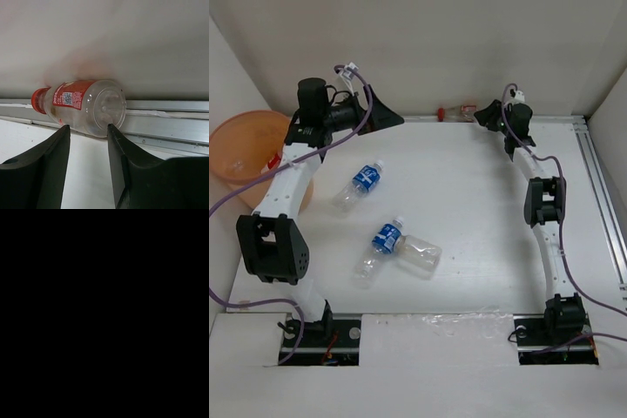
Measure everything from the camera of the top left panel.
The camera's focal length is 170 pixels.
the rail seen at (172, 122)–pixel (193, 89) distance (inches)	1.4
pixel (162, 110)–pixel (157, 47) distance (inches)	3.0
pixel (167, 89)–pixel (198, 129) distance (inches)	1.8
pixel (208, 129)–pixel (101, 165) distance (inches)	3.9
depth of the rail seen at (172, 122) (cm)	16.3
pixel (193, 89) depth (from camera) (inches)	6.2
